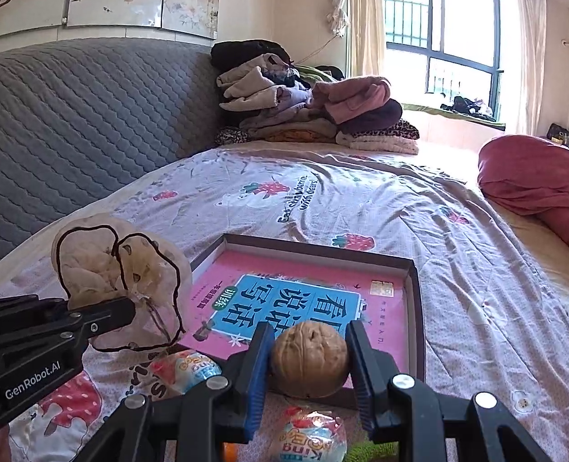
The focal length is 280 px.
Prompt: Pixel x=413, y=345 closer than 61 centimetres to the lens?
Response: yes

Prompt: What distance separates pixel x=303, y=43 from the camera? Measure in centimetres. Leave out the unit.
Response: 230.8

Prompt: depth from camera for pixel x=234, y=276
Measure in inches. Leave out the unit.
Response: 15.6

